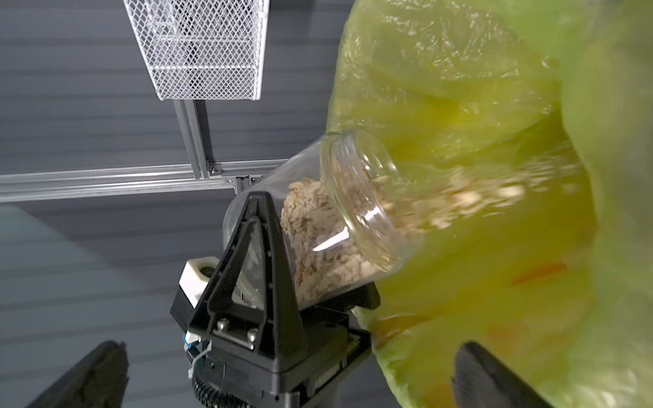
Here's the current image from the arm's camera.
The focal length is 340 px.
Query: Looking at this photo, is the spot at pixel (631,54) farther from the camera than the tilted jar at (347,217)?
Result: No
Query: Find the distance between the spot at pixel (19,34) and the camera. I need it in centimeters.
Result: Somewhere near 35.5 centimeters.
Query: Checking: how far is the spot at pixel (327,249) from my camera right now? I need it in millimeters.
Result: That's 176 millimeters.
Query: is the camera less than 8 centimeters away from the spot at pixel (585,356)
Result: No
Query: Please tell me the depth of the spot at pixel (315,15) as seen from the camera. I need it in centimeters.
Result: It's roughly 41.9 centimeters from the lens.
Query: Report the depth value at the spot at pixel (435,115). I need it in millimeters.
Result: Estimated at 291 millimeters.
